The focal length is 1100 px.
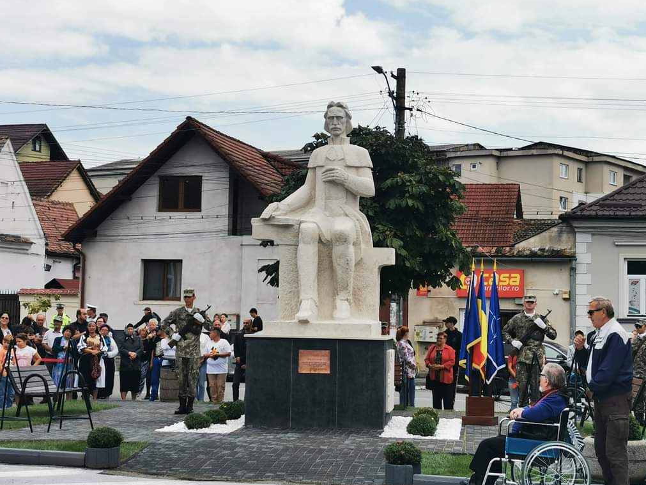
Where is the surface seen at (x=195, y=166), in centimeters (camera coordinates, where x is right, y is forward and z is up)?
(-437, 3785, 261)

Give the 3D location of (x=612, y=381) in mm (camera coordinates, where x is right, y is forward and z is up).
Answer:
(2639, 10050, -1267)

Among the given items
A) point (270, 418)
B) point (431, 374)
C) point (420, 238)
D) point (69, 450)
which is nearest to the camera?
point (69, 450)

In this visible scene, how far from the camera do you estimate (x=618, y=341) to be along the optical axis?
1008 centimetres

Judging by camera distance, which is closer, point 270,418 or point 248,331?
point 270,418

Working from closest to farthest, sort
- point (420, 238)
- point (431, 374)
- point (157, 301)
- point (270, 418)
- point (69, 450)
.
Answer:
1. point (69, 450)
2. point (270, 418)
3. point (431, 374)
4. point (420, 238)
5. point (157, 301)

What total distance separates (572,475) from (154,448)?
5.22 metres

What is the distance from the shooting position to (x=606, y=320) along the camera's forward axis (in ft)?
33.7

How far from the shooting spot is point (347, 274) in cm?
1513

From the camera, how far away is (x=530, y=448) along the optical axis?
9803 millimetres

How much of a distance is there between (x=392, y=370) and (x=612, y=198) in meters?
18.7

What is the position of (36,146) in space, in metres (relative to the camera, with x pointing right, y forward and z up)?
(-16.36, 63.12, 5.49)

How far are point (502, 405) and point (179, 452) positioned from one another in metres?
10.5

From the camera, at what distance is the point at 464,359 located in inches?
661

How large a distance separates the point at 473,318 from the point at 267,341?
11.1 ft

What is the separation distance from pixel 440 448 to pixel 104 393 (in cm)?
1006

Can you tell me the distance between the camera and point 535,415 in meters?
9.94

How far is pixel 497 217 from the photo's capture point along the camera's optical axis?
38717 millimetres

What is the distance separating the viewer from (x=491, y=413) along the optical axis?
15.7 m

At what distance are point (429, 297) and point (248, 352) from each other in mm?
20635

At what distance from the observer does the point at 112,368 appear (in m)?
21.3

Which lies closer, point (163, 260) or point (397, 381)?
point (397, 381)

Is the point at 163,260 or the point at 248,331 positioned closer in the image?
the point at 248,331
